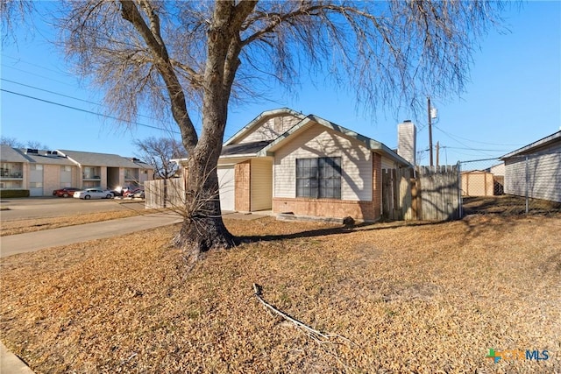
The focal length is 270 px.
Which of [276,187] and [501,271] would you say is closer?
[501,271]

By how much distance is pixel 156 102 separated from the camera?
8.67 m

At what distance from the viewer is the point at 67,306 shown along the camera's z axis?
11.1ft

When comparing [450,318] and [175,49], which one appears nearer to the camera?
[450,318]

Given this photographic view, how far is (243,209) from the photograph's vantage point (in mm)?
12820

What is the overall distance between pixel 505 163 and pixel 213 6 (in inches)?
917

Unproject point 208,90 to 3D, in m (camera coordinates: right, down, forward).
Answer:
(-1.51, -2.02, 5.59)

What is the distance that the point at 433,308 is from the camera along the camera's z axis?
3.11 meters

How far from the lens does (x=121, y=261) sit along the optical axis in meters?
5.06

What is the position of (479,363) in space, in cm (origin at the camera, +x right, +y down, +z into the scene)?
(166, 146, 222)

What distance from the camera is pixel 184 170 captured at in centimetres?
1435

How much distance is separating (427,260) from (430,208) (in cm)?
539

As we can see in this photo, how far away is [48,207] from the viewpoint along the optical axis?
20.2 m

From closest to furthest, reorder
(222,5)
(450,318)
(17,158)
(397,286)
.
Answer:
(450,318) < (397,286) < (222,5) < (17,158)

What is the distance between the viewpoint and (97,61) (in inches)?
283

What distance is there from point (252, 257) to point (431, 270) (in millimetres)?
3123

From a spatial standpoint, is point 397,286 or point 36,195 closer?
point 397,286

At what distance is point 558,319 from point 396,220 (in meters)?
7.35

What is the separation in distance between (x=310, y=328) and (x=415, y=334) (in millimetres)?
1015

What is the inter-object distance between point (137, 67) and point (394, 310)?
8310 millimetres

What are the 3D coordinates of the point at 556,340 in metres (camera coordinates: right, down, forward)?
(2.53, 1.41, 2.45)

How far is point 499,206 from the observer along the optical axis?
38.5 feet

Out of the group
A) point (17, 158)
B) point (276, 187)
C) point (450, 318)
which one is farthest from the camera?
point (17, 158)
